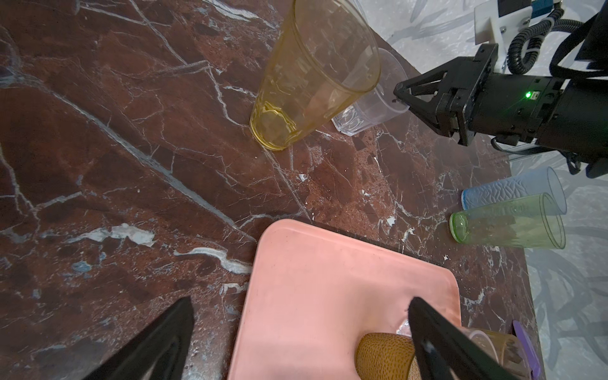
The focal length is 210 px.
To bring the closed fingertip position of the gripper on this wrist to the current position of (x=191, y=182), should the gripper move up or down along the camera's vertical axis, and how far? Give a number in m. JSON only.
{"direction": "up", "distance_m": 0.057}

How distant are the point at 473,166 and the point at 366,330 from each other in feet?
1.669

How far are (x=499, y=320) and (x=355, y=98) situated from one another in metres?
0.590

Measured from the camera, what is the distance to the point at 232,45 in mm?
273

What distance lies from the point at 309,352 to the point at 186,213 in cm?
19.3

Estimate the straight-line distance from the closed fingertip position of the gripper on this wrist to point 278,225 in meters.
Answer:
0.150

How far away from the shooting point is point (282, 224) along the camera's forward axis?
24.5cm

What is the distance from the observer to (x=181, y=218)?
205 mm

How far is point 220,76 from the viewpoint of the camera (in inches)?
10.08

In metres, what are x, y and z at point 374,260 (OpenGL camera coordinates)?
(0.105, -0.098, -0.312)

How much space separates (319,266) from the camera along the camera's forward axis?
264mm

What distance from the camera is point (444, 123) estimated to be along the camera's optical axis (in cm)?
24.3

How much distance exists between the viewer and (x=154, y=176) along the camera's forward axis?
0.201 metres

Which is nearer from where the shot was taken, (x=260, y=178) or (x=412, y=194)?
(x=260, y=178)

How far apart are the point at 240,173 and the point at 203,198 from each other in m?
0.048

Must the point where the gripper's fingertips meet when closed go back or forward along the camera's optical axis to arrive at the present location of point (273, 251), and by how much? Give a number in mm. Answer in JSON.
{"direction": "forward", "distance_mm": 146}

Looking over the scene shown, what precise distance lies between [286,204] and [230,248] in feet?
0.264

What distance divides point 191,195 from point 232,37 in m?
0.200

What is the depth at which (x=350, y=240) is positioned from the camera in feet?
0.941

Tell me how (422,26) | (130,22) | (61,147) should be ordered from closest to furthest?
(61,147)
(130,22)
(422,26)

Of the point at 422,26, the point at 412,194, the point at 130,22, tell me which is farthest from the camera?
the point at 422,26

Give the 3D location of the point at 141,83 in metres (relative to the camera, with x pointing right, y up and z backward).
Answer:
(-0.161, 0.098, -0.212)

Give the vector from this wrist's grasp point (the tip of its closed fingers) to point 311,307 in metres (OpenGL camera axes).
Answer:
(0.011, -0.078, -0.154)

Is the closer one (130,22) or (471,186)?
(130,22)

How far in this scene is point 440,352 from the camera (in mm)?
75

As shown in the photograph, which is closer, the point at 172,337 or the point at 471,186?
the point at 172,337

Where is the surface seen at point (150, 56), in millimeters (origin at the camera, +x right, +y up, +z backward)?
(-159, 128, -221)
